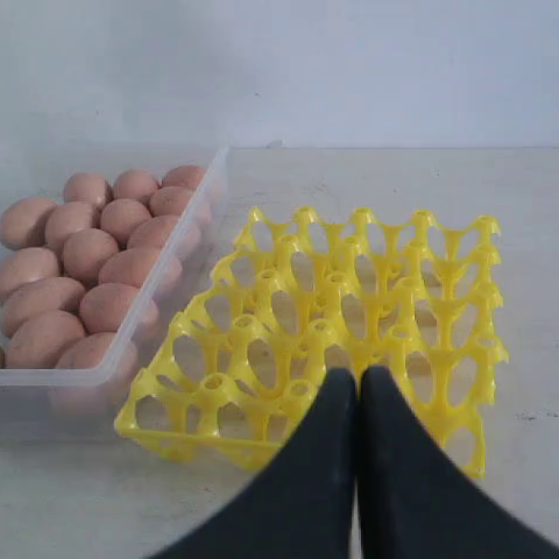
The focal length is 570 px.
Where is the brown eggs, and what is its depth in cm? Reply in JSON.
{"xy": [91, 254], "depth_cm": 43.2}
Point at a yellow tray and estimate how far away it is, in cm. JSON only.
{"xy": [341, 303], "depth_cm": 43.8}
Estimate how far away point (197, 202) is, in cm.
46.9
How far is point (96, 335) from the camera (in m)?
0.359
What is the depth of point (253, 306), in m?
0.403
